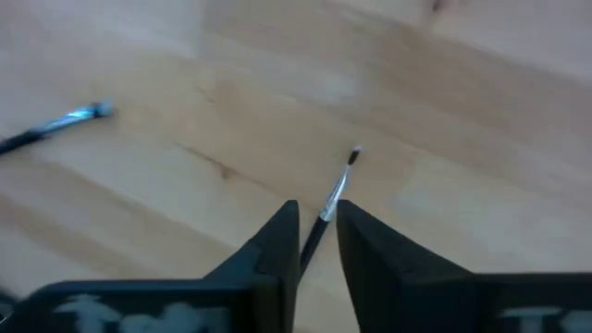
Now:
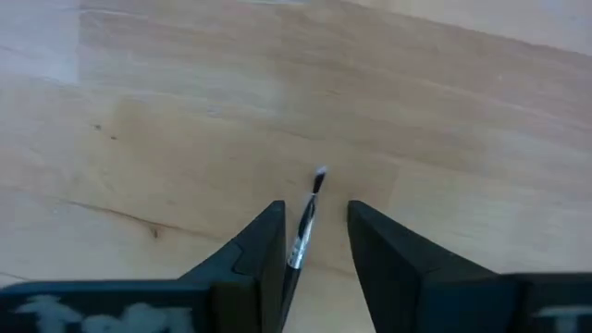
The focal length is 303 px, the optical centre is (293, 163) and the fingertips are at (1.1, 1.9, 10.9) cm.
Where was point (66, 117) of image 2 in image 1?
[181, 81]
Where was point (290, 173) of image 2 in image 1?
[335, 147]
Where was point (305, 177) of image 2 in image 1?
[345, 152]
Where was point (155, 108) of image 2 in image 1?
[245, 84]
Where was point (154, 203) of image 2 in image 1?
[229, 152]
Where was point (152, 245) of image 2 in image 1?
[221, 185]
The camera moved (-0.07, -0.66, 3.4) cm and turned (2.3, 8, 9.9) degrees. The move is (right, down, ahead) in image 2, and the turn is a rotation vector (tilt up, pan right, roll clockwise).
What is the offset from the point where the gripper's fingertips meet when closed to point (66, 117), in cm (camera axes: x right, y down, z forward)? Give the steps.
Same point in image 1: (181, 81)
Lens distortion: small
Corrected for the turn = (181, 81) rotated by (-2.3, -8, -9.9) degrees = (119, 114)
Shift in x = 119 - 66 = 53 px
Pixels from centre = 119 - 293 = -174 px
Depth = (focal length · move right - pixels from centre · move ahead) / shift = (303 · (-0.07) - (-174) · 3.4) / 53 = (-21.21 - (-591.6)) / 53 = 570.39 / 53 = 10.8 cm
Right of the camera ≈ -8.3 cm
Down from the camera ≈ -1.7 cm
From the fingertips = (right, down, depth) - fingertips = (-8.3, -1.7, 10.8) - (1.1, 1.9, 10.9) = (-9.4, -3.6, -0.1) cm
Between the fingers? no
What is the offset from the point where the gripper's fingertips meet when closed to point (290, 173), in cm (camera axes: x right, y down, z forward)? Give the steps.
Same point in image 1: (335, 147)
Lens distortion: small
Corrected for the turn = (335, 147) rotated by (-2.3, -8, -9.9) degrees = (290, 156)
Shift in y = 156 - 173 = -17 px
Pixels from centre = 156 - 163 = -7 px
Depth = (focal length · move down - pixels from centre · move ahead) / shift = (303 · (-0.66) - (-7) · 3.4) / (-17) = (-199.98 - (-23.8)) / (-17) = -176.18 / (-17) = 10.4 cm
Right of the camera = (x - centre x) · depth / focal length = (290 - 293) · 10.4 / 303 = -0.1 cm
Down from the camera = (y - centre y) · depth / focal length = (173 - 163) · 10.4 / 303 = 0.3 cm
From the fingertips = (right, down, depth) - fingertips = (-0.1, 0.3, 10.4) - (1.1, 1.9, 10.9) = (-1.2, -1.6, -0.5) cm
Between the fingers? maybe
